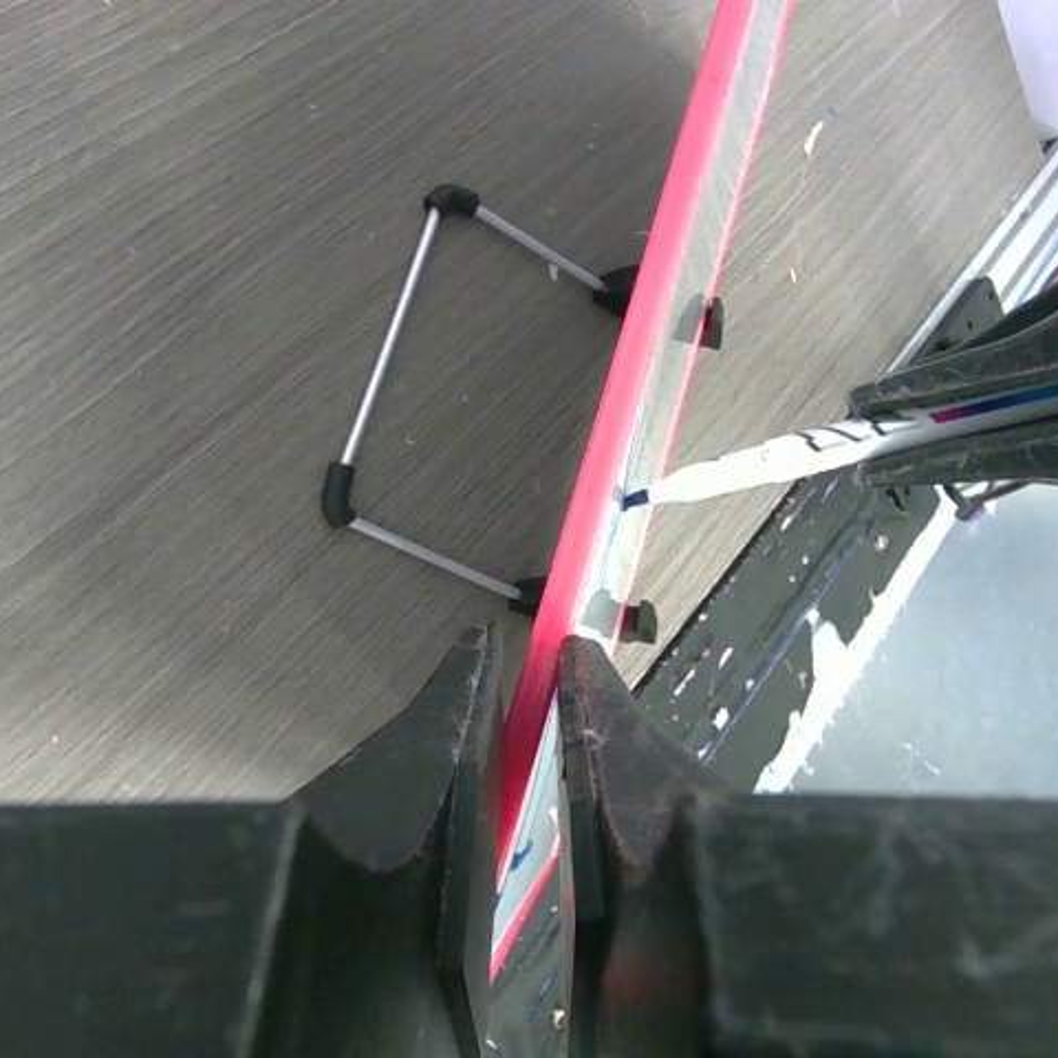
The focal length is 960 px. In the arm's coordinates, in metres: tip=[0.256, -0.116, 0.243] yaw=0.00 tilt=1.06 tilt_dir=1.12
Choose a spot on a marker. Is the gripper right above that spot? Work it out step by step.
Marker: pixel (823, 450)
Where the gripper would land: (126, 603)
Gap right in the image ≈ 0.087 m
Gap up in the image ≈ 0.038 m
Image right, in the arm's axes = (cos(yaw), sin(yaw)) = (cos(0.00), sin(0.00)) = (1.000, 0.000)
Image up, in the arm's axes = (-sin(yaw), cos(yaw)) = (0.000, 1.000)
Move = gap right · image right + gap up · image up = 0.087 · (1.000, 0.000) + 0.038 · (0.000, 1.000) = (0.087, 0.038) m
Goal = tip + move = (0.256, -0.116) + (0.087, 0.038) = (0.343, -0.078) m
Length of the move = √(0.087² + 0.038²) = 0.095 m
Lined up (within 0.02 m)? 0.095 ≥ 0.02, so no
